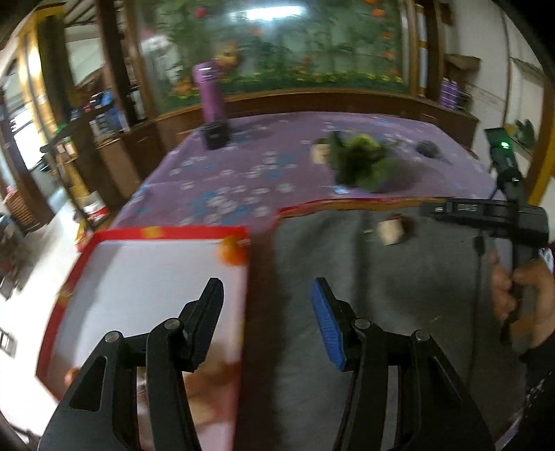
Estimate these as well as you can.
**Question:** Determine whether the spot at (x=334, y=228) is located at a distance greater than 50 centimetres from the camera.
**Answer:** no

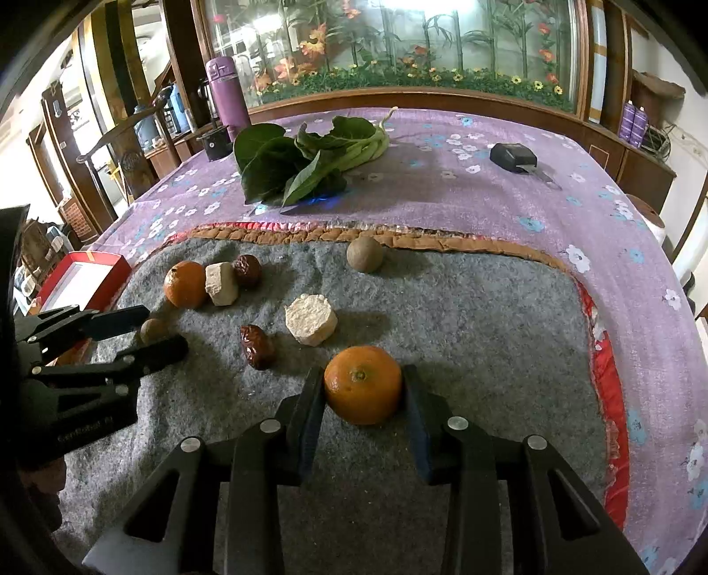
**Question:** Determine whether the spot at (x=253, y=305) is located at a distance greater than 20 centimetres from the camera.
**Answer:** no

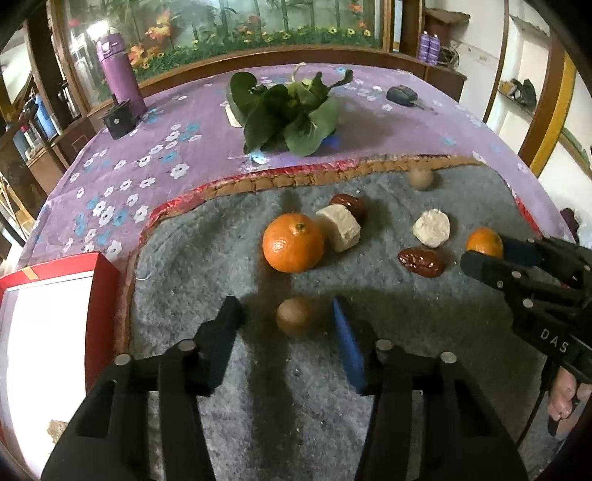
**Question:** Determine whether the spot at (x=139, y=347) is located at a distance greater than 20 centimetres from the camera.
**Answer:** no

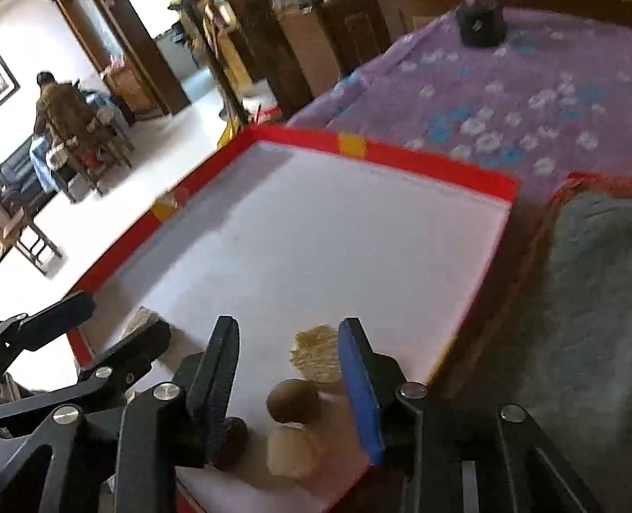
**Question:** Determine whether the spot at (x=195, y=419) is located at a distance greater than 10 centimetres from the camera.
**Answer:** no

